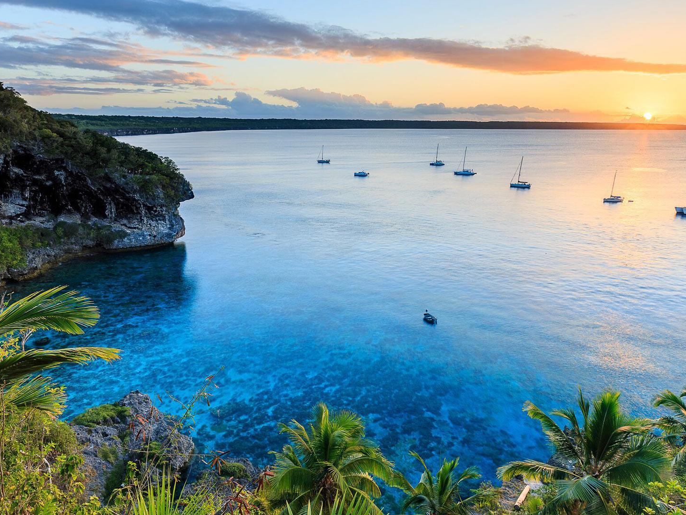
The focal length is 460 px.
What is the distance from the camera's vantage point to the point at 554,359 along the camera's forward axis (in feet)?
116

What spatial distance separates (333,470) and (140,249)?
1962 inches

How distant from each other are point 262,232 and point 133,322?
33.7 metres

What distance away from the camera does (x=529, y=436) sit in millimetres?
26876

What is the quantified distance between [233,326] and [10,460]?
32813 mm

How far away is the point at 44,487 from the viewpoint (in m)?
5.73

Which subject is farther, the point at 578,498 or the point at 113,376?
the point at 113,376

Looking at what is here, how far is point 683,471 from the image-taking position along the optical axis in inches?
688

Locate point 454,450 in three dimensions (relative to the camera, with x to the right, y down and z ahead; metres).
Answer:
(5.82, 10.22, 25.09)

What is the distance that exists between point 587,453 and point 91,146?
57.0 metres

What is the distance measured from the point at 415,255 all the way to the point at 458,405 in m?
32.3

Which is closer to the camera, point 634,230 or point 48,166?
point 48,166

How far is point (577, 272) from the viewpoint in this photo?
54925 mm

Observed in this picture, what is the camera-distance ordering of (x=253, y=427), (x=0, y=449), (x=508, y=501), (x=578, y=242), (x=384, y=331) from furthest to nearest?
(x=578, y=242)
(x=384, y=331)
(x=253, y=427)
(x=508, y=501)
(x=0, y=449)

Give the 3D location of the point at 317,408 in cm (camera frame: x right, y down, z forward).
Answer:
(-132, 773, 2378)

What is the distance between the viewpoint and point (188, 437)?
21.9 meters

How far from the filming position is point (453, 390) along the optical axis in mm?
30902

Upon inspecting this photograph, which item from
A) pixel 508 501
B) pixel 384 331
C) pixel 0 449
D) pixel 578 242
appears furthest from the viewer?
pixel 578 242

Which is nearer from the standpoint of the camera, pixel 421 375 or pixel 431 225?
pixel 421 375

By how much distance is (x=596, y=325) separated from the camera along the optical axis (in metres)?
41.5

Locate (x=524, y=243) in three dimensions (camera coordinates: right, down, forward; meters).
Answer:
(24.83, -1.92, 66.15)

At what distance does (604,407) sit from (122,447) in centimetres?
1812

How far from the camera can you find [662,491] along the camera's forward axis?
12368mm
